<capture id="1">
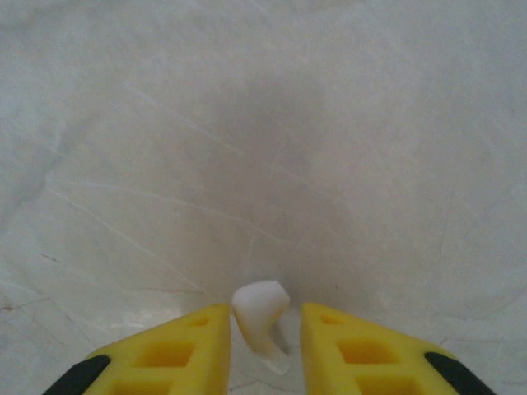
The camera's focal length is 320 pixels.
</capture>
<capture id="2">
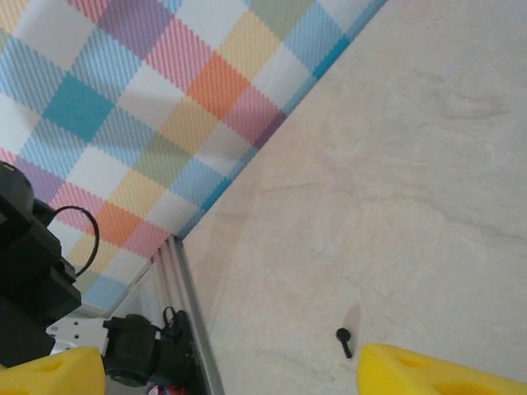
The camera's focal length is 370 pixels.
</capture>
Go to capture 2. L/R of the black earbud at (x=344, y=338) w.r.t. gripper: Right.
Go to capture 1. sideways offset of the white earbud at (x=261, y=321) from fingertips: Left 1 millimeter.
